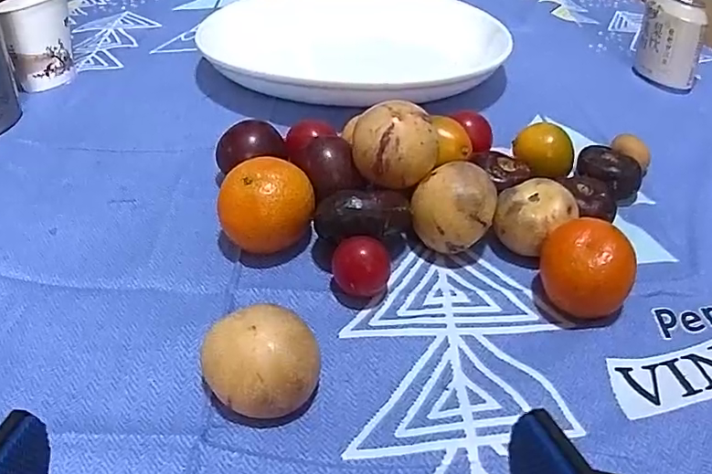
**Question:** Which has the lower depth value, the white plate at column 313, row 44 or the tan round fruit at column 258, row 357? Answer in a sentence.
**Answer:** Of the white plate at column 313, row 44 and the tan round fruit at column 258, row 357, the shallower in depth is the tan round fruit.

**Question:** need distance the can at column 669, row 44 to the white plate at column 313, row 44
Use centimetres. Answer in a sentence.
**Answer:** A string stretched from the can at column 669, row 44 to the white plate at column 313, row 44 would measure 33.6 centimetres.

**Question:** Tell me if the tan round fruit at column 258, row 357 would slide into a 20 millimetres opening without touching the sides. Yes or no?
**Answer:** No

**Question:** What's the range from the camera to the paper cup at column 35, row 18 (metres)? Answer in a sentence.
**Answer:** Looking through the camera, the paper cup at column 35, row 18 is about 0.417 metres away.

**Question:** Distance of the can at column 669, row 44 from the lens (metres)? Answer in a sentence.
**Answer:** Looking through the camera, the can at column 669, row 44 is about 0.395 metres away.

